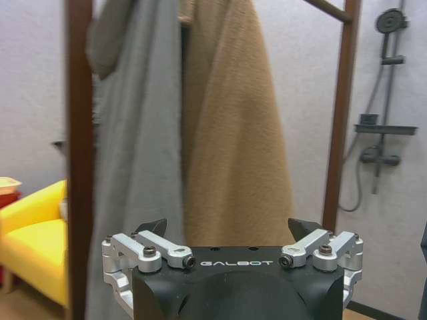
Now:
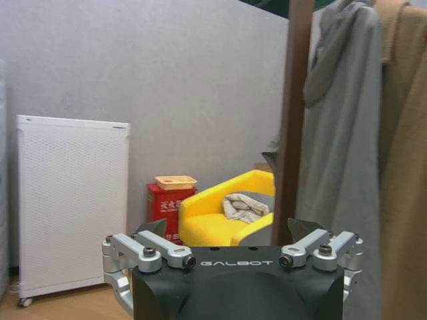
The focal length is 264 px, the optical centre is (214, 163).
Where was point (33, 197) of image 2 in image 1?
out of view
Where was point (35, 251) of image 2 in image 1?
out of view
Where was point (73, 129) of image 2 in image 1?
out of view
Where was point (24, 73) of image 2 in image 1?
out of view
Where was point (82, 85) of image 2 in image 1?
out of view
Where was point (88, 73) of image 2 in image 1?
out of view
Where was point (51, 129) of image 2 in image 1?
out of view
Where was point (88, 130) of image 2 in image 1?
out of view
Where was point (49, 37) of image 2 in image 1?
out of view
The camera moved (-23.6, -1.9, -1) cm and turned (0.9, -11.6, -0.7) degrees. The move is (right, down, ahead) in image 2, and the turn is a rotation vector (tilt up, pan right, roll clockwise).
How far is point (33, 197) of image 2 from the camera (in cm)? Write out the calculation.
In image 1: out of view, so can't triangulate
Depth ≈ 133.1 cm
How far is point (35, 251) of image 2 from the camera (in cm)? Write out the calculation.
In image 1: out of view, so can't triangulate
Depth ≈ 137.3 cm
